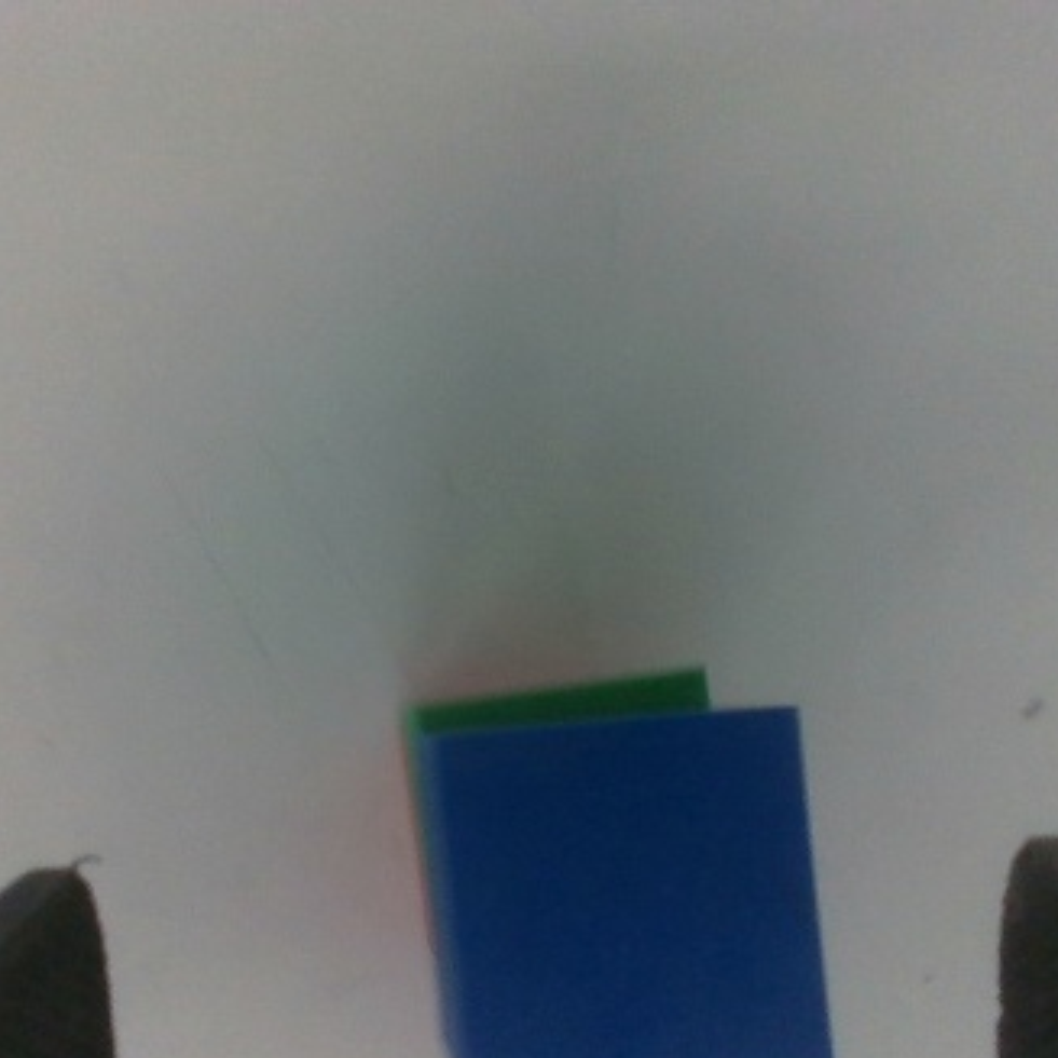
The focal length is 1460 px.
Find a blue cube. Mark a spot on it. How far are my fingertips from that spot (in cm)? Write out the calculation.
Where the fingertips would meet: at (558, 964), depth ≈ 11.9 cm
Blue cube: at (629, 907), depth ≈ 21.0 cm
Forward = object depth - fingertip depth = 21.0 - 11.9 = 9.1 cm
Right of the fingertips ≈ 1.3 cm
Down from the fingertips ≈ 1.5 cm
Distance = √(forward² + right² + down²) = √(9.1² + 1.3² + 1.5²) = 9.3 cm
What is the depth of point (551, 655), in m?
0.33
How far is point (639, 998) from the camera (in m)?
0.21
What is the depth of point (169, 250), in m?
0.32
